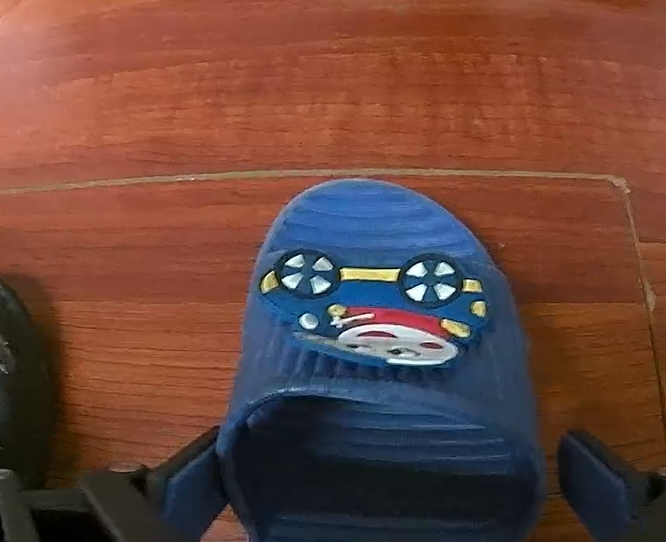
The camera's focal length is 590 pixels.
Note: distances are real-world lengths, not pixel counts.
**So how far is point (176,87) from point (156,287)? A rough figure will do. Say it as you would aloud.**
eleven centimetres

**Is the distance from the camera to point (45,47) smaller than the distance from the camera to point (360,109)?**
no

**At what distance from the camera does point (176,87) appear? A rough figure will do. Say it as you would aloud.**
twenty-seven centimetres

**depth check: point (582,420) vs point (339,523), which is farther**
point (582,420)

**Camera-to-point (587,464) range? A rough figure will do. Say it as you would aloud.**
ten centimetres

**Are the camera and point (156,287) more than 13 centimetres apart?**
yes

